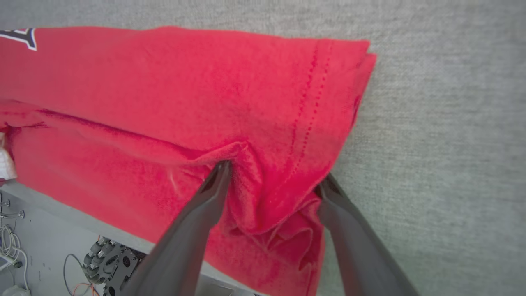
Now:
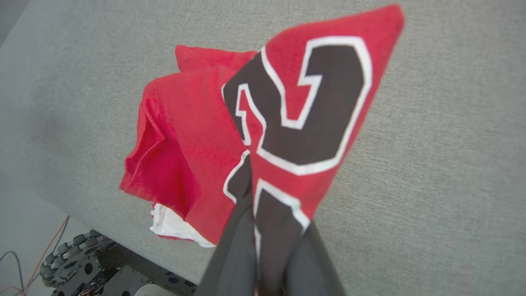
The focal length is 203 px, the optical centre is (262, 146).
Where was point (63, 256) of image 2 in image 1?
[98, 255]
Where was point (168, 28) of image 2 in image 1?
out of view
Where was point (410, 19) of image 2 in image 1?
out of view
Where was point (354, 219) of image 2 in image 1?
[487, 136]
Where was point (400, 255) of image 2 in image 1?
out of view
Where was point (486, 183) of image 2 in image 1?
out of view
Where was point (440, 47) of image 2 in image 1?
out of view
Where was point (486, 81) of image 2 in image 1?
out of view
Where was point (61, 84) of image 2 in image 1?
out of view
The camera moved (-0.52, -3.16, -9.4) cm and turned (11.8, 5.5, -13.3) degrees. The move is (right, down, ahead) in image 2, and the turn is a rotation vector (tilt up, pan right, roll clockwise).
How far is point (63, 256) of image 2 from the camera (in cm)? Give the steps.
In image 1: (98, 255)
Lens distortion: too large to triangulate
Depth: about 48.1 cm
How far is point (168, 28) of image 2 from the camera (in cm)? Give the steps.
In image 1: out of view, so can't triangulate
Depth: about 25.7 cm
